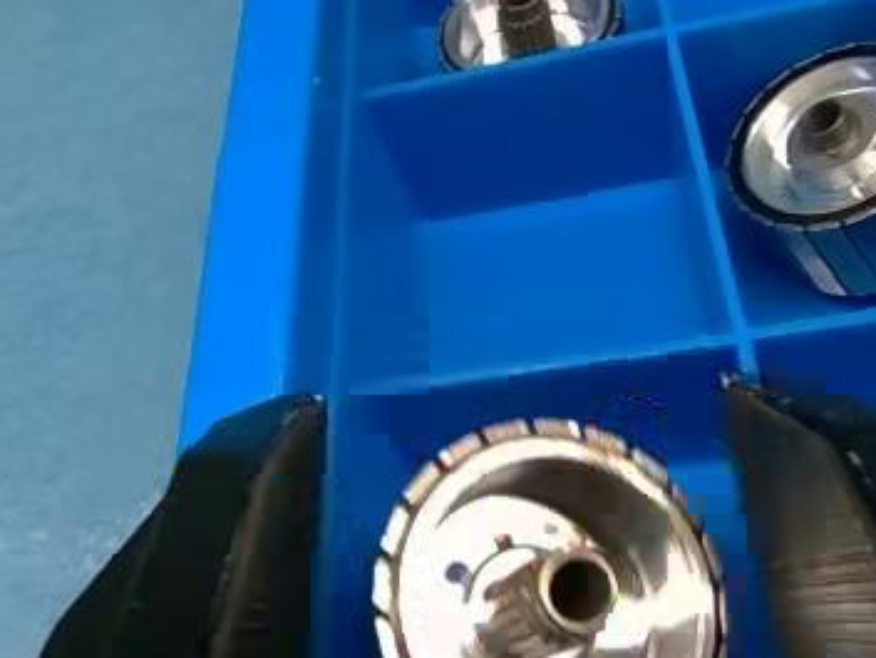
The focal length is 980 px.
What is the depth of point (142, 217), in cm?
20.9
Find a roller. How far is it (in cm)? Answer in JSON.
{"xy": [549, 604], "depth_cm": 10.5}
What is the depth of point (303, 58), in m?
0.148
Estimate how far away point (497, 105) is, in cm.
16.4
